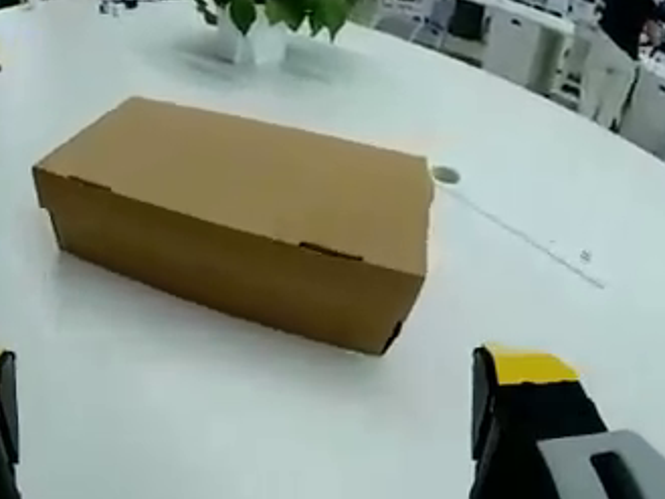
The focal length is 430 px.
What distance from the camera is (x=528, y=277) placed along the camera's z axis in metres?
0.41

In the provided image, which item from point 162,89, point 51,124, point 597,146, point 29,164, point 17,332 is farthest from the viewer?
point 597,146

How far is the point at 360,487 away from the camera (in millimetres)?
238

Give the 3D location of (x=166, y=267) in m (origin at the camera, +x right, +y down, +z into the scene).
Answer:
(-0.121, 0.016, 0.300)

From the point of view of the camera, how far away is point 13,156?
16.19 inches

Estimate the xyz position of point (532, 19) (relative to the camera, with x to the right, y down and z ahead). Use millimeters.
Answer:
(1499, -1490, 2449)

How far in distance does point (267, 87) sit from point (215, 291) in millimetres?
476

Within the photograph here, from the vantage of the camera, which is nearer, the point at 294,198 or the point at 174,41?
the point at 294,198

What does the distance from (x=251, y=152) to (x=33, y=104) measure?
46.9cm

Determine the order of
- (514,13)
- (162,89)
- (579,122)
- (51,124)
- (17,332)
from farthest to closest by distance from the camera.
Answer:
1. (514,13)
2. (579,122)
3. (162,89)
4. (51,124)
5. (17,332)

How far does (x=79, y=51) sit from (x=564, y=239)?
3.152ft

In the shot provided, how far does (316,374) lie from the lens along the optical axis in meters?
0.30

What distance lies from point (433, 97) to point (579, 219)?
1.225 ft

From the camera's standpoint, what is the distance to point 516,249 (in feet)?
1.45

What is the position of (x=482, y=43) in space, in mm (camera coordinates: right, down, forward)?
(1791, -2187, 4204)

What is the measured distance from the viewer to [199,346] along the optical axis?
0.29m

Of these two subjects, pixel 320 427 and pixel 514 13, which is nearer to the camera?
pixel 320 427

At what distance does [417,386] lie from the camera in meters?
0.30

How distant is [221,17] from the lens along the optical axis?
0.68 metres

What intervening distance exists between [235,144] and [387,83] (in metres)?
0.53

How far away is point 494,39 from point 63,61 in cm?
294.2

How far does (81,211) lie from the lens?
0.921ft

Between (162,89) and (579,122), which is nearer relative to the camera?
(162,89)
